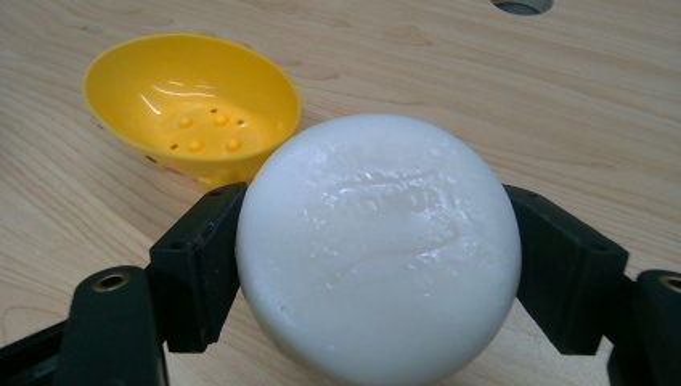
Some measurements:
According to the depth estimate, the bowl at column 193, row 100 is 204 millimetres from the camera.
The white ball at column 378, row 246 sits 72 millimetres from the camera.
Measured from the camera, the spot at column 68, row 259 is 186 millimetres away.
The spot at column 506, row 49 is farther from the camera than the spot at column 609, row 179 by 63 millimetres.
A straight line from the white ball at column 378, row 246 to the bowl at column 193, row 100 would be 174 millimetres long.
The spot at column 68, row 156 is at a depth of 226 millimetres.
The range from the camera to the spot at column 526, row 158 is 202 millimetres.
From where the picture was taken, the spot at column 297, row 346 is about 69 millimetres away.
